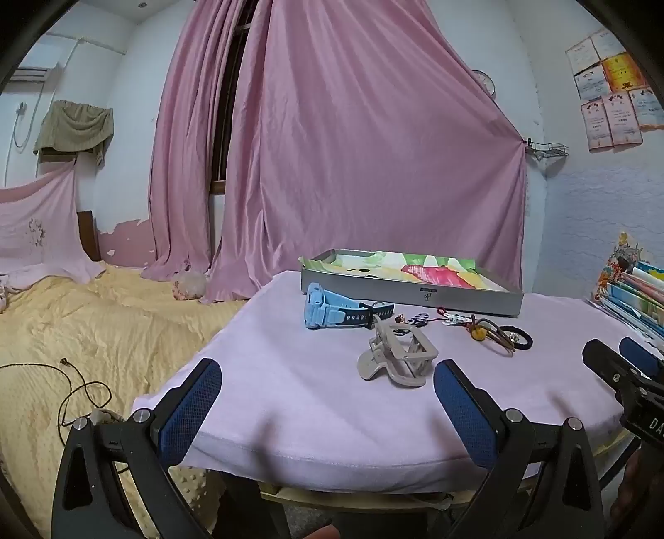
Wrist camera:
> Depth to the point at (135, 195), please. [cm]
It's roughly 143 cm from the lens.
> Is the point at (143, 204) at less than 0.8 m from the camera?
No
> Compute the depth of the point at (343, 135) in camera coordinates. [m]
The depth is 1.06 m.
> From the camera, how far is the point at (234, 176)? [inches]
That's 43 in.
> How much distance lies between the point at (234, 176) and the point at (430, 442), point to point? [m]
1.27 m or so.
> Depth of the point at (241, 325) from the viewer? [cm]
About 26 cm from the camera.
